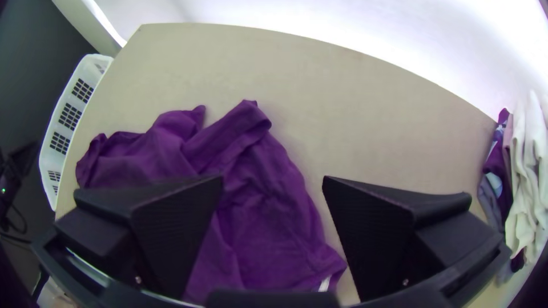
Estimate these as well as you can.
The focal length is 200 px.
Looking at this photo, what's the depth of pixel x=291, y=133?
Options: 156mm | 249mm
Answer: 249mm
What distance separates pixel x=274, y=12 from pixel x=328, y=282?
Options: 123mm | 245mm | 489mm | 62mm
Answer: 489mm
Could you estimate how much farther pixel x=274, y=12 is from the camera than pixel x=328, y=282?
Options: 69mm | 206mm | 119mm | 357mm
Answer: 206mm
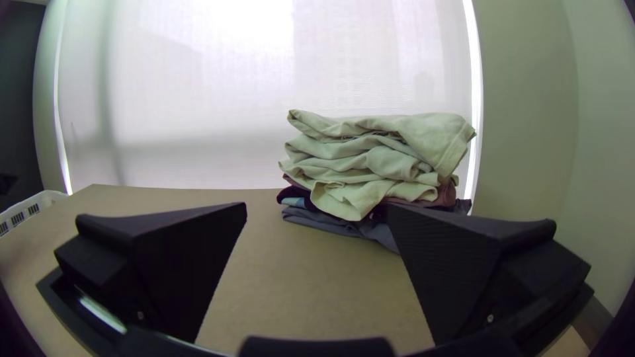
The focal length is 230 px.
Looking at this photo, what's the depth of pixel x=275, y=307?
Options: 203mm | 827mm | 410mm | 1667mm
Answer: 203mm
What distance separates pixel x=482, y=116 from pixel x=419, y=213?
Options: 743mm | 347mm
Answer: 743mm
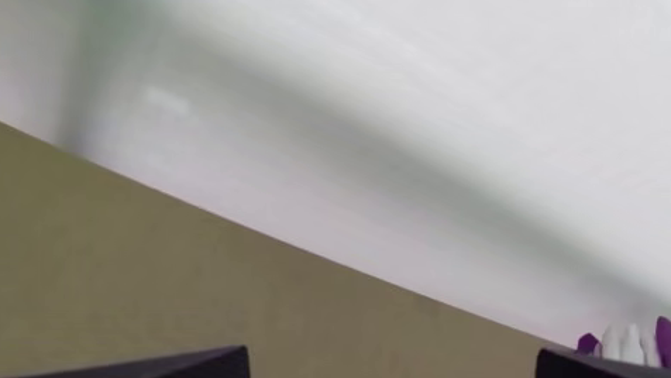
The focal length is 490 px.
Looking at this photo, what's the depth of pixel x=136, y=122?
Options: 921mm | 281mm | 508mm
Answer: 508mm
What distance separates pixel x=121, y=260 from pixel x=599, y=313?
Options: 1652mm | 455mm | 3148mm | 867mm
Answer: 867mm
